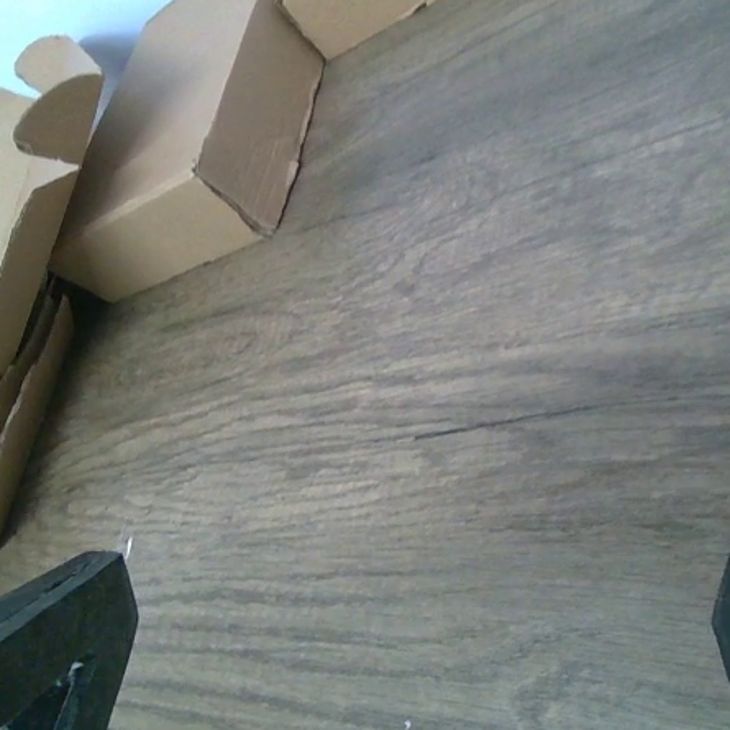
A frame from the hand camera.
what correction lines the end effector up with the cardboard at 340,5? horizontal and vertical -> 0.057 m to the left and 0.105 m up
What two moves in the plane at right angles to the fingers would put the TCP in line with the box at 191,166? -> 0.132 m to the left and 0.018 m up
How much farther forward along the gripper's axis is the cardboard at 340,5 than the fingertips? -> Approximately 0.407 m
